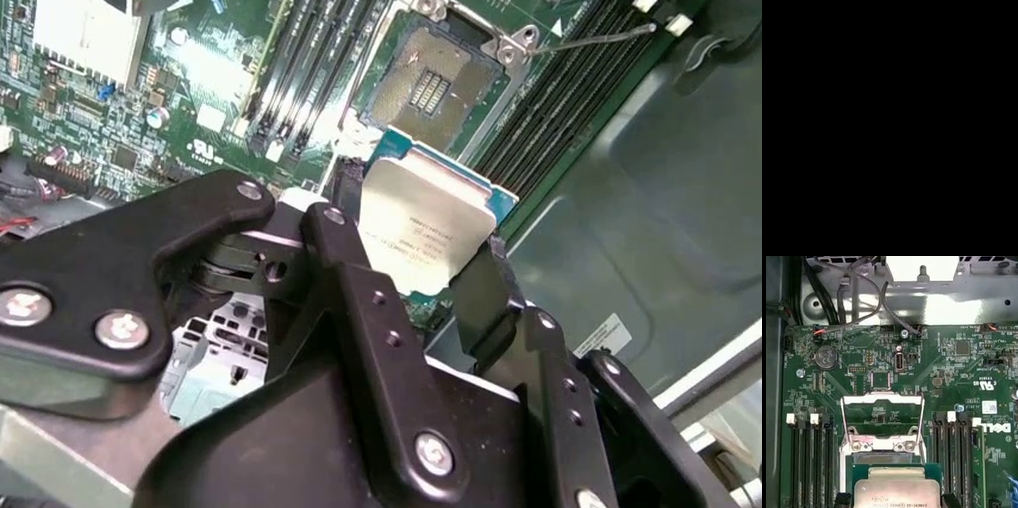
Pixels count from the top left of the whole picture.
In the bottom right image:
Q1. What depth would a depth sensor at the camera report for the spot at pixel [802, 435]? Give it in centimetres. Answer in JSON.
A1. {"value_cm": 26.7}

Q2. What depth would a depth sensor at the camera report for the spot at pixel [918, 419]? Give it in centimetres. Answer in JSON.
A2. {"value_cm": 27.5}

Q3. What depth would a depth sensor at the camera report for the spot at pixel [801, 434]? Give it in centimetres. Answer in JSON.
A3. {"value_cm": 26.8}

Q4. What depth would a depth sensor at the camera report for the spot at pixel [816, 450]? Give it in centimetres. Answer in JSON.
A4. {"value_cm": 26.7}

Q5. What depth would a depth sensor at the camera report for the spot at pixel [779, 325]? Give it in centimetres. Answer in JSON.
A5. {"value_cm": 26.8}

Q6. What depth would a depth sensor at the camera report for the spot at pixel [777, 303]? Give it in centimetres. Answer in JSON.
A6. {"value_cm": 23.2}

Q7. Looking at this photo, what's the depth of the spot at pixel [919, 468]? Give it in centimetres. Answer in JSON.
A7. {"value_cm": 16.6}

